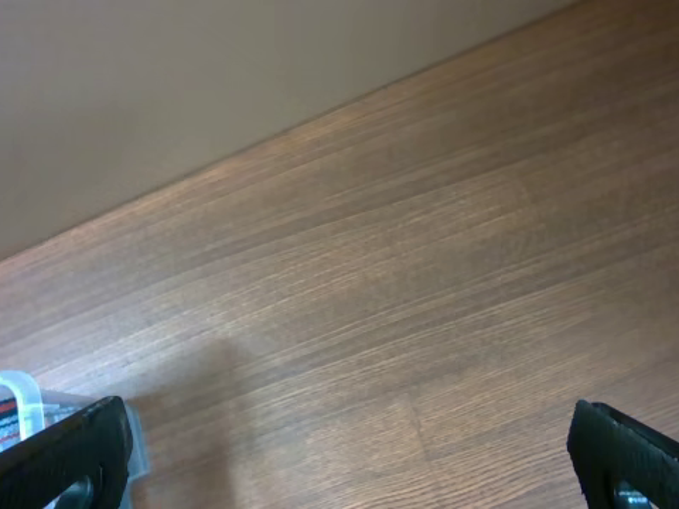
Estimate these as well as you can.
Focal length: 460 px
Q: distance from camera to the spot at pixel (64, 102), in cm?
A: roughly 35.6 centimetres
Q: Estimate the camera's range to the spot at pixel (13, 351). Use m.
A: roughly 0.471 metres
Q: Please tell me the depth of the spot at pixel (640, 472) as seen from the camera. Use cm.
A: roughly 7.2 centimetres
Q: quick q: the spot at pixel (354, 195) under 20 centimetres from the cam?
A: no
